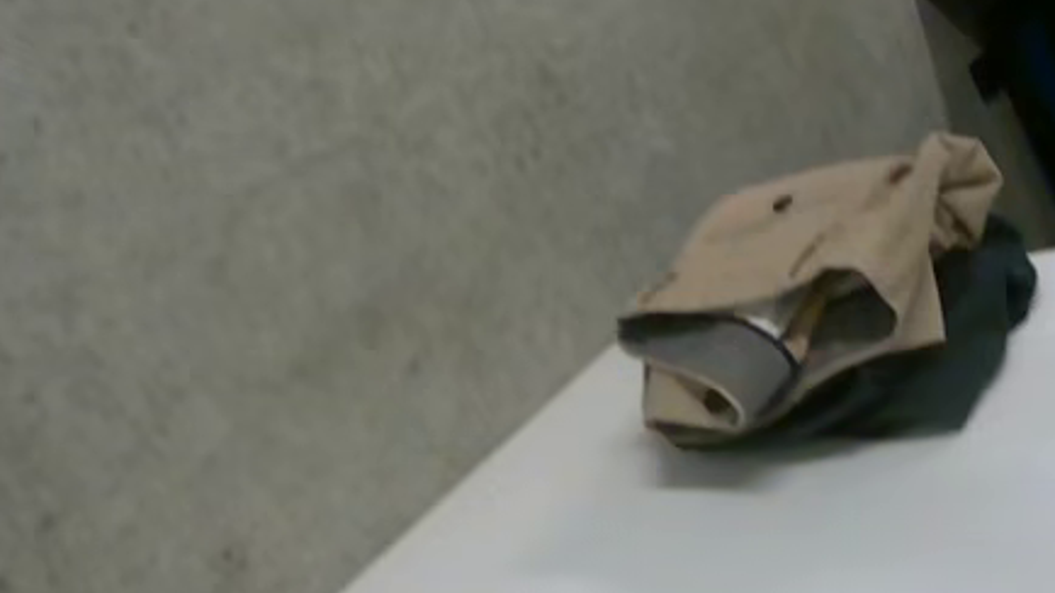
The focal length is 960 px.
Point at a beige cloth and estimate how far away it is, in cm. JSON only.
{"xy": [805, 246], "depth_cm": 57.2}
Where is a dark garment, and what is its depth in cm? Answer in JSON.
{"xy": [917, 392], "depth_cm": 55.0}
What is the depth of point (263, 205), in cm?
74.6
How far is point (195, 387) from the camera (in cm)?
68.0
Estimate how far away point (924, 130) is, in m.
1.603
